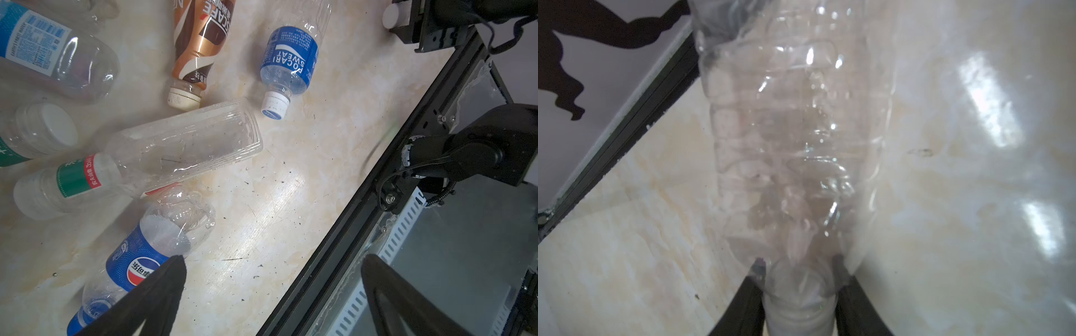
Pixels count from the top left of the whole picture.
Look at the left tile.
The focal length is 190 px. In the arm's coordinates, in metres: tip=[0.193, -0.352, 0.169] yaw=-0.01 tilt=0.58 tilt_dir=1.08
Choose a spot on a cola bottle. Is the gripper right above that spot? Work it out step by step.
Cola bottle: at (131, 261)
Spot straight below the gripper: (235, 206)
Offset right in the image ≈ -0.096 m
Offset up in the image ≈ -0.030 m
Image right, in the arm's axes = (cos(yaw), sin(yaw)) = (cos(-0.01), sin(-0.01)) = (1.000, -0.010)
Image up, in the arm's axes = (-sin(yaw), cos(yaw)) = (0.010, 1.000)
Move = offset right × image right + offset up × image up = -0.096 × (1.000, -0.010) + (-0.030) × (0.010, 1.000) = (-0.096, -0.029) m
Target = tip + move = (0.193, -0.352) + (-0.096, -0.029) = (0.097, -0.381) m
Length of the move = √((-0.096)² + (-0.029)²) = 0.100 m
Lined up (within 0.02 m)? 0.100 ≥ 0.02, so no
